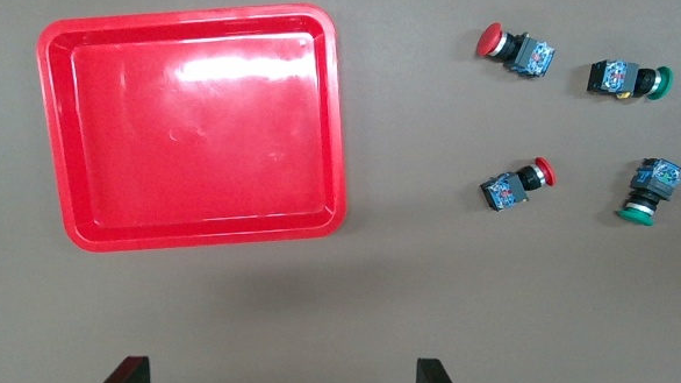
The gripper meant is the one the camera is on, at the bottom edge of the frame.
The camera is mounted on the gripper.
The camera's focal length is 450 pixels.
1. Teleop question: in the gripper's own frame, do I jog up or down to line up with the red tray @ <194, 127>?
up
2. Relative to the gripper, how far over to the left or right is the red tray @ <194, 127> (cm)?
13.1 left
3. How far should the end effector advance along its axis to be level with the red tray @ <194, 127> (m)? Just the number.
0.383
